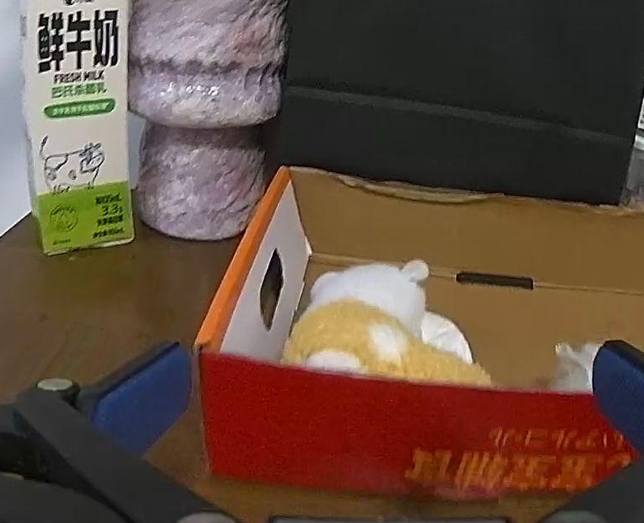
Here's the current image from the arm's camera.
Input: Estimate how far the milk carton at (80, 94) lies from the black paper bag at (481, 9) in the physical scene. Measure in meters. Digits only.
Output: 0.280
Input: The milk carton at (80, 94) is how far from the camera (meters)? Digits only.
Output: 0.400
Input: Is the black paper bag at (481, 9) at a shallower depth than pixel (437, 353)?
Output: nope
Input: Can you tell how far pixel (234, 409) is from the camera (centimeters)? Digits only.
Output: 24.8
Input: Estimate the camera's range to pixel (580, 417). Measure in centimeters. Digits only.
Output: 23.6
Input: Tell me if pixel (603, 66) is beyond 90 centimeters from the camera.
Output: nope
